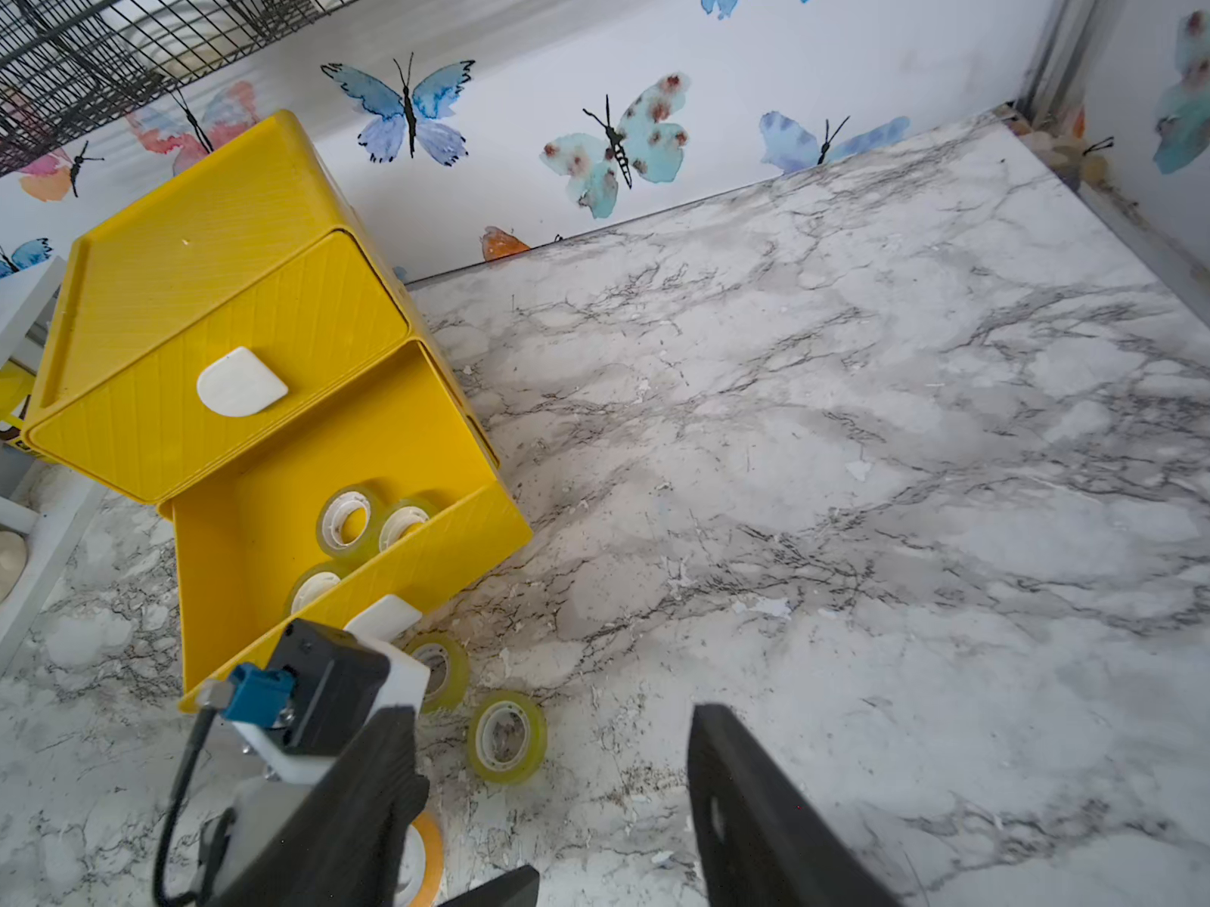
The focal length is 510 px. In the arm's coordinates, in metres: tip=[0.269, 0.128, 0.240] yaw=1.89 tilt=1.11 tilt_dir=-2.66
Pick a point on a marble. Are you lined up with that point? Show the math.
Marble: at (878, 439)
Where the gripper would land if it went straight down: (673, 809)
Gap right in the picture ≈ 0.164 m
Gap up in the picture ≈ 0.194 m
Picture right, in the arm's axes = (cos(yaw), sin(yaw)) = (cos(1.89), sin(1.89)) = (-0.314, 0.949)
Picture up, in the arm's axes = (-sin(yaw), cos(yaw)) = (-0.949, -0.314)
Move = gap right * picture right + gap up * picture up = 0.164 * (-0.314, 0.949) + 0.194 * (-0.949, -0.314) = (-0.236, 0.095) m
Target = tip + move = (0.269, 0.128) + (-0.236, 0.095) = (0.033, 0.223) m
Distance to move = sqrt((-0.236)^2 + 0.095^2) = 0.254 m
Lined up (within 0.02 m)? 0.254 >= 0.02, so no
